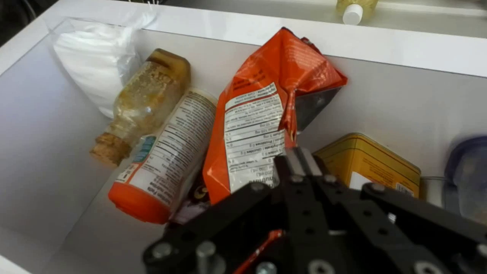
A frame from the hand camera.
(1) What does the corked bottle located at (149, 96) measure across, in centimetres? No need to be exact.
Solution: Approx. 5 cm.
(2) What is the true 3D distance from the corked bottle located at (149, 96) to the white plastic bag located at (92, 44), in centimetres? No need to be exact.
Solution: Approx. 8 cm.
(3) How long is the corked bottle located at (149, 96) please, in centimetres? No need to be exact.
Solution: Approx. 12 cm.
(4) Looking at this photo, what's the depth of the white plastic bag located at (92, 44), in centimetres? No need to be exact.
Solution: Approx. 27 cm.
